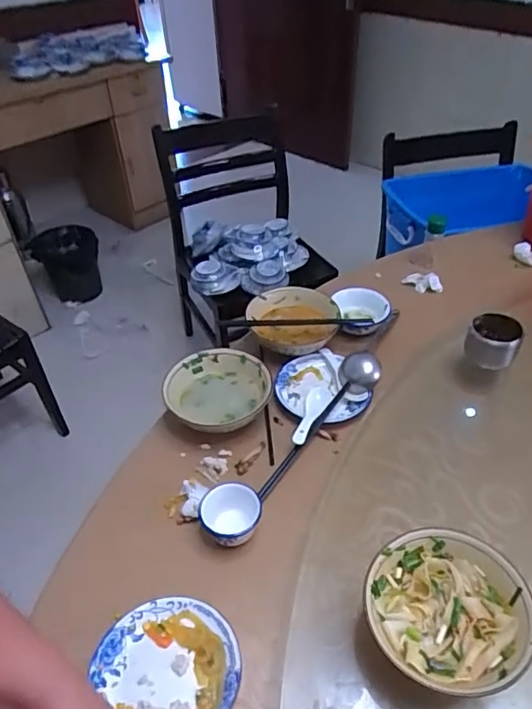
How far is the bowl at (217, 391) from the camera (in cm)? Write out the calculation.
Endpoints: (161, 390), (271, 390)
True span ≈ 17.0 cm
Span in the image = 271 - 161 = 110 px
Focal length ≈ 530 px
Depth = focal length * true span / span in the image = 530 * 17.0 / 110 = 81.9 cm
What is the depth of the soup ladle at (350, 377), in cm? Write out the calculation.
Endpoints: (370, 352), (260, 504)
True span ≈ 28.3 cm
Span in the image = sqrt((370 - 260)^2 + (504 - 352)^2) = 188 px
Depth = focal length * true span / span in the image = 530 * 28.3 / 188 = 79.8 cm
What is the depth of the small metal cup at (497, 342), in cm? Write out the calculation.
Endpoints: (464, 341), (522, 341)
True span ≈ 9.4 cm
Span in the image = 522 - 464 = 58 px
Depth = focal length * true span / span in the image = 530 * 9.4 / 58 = 85.9 cm
